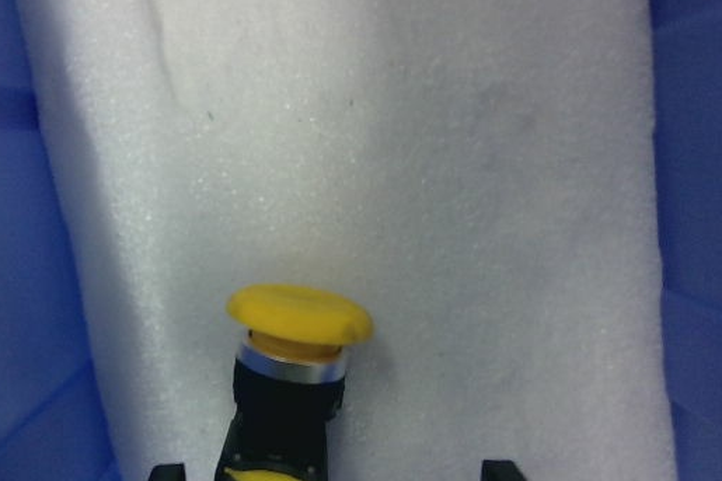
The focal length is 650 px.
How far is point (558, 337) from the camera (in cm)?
18.8
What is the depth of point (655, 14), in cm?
17.2
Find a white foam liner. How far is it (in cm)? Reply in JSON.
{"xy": [459, 201], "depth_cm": 18.4}
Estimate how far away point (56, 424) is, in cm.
17.4
